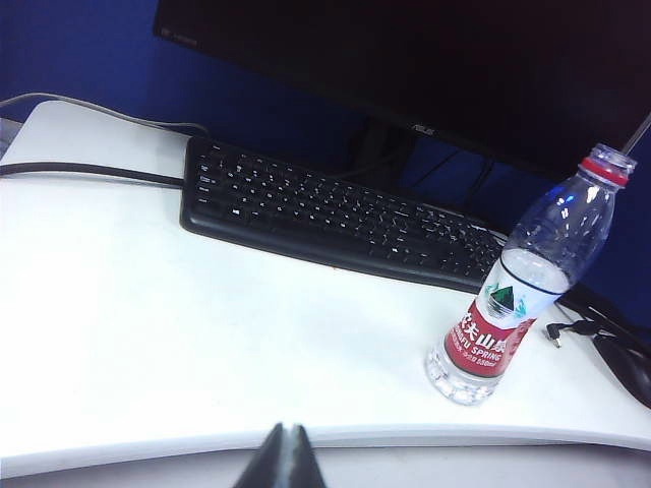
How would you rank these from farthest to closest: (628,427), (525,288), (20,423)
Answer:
(628,427)
(525,288)
(20,423)

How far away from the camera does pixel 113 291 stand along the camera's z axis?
13.08 inches

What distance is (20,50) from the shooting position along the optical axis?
527 mm

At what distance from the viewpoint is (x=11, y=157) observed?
40.9cm

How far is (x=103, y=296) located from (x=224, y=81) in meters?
0.370

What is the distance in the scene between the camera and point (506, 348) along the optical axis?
358mm

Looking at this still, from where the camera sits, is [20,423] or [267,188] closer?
[20,423]

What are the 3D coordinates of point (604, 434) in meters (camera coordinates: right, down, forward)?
(0.259, 0.182, 0.444)

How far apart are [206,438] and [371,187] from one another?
0.424 meters

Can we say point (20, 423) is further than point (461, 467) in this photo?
No

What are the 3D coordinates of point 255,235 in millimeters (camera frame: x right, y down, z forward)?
(-76, -10, 449)

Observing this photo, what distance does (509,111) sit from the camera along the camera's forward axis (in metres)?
0.566

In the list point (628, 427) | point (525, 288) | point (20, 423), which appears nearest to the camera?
point (20, 423)

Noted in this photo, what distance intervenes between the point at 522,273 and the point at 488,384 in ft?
0.358

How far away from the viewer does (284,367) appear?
0.340 metres

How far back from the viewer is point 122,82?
0.572 metres

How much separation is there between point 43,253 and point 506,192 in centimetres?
72.6

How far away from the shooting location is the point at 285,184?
52.7cm

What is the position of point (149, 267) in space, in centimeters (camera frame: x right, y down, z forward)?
(-14.7, 1.8, 36.7)

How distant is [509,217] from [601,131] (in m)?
0.273

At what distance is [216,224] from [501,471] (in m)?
0.331

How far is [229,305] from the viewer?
0.371 metres
